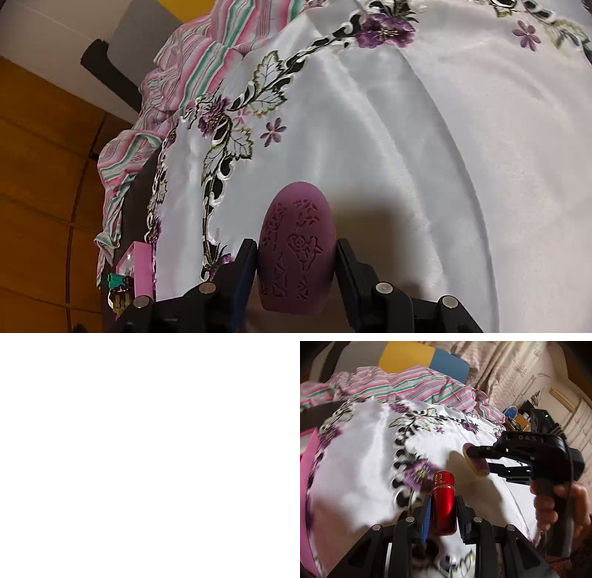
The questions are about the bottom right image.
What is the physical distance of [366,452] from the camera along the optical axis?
0.135 m

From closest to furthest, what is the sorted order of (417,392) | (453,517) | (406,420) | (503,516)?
(453,517), (503,516), (406,420), (417,392)

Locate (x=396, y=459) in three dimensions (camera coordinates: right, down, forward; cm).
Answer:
(-6.9, -1.2, 15.2)

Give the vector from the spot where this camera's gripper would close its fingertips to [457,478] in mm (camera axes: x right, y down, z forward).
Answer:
(23, -19, 49)

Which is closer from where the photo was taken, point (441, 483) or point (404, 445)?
point (441, 483)

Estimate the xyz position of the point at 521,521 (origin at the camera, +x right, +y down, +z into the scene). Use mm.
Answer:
(167, 112, 177)

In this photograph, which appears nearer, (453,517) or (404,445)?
(453,517)

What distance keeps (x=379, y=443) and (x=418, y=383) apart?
517mm

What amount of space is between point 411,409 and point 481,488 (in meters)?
0.261

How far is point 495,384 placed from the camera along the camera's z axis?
2.940ft

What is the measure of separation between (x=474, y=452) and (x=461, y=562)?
149 mm

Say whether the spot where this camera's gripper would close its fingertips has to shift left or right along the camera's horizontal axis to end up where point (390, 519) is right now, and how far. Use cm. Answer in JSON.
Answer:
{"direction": "left", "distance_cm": 5.6}

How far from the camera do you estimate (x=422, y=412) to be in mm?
280

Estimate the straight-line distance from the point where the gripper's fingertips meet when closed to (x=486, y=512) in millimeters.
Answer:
80

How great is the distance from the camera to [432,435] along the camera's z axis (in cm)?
22.8

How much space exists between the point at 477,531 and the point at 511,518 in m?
0.155

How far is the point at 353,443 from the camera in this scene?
0.130 meters

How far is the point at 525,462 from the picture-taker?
0.381ft

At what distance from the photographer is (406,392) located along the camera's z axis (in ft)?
1.466

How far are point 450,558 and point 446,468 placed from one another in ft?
0.433

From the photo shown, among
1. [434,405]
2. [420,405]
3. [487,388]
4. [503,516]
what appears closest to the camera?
[503,516]

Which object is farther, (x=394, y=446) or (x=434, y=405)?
(x=434, y=405)

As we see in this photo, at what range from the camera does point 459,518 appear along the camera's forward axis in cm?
8.5

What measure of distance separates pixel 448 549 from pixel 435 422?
273 millimetres

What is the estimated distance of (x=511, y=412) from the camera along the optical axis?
5.238ft

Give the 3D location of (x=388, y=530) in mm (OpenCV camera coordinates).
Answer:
(-41, 47, 68)

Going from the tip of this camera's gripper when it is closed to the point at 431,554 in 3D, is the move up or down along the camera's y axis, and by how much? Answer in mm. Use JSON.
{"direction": "down", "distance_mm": 53}
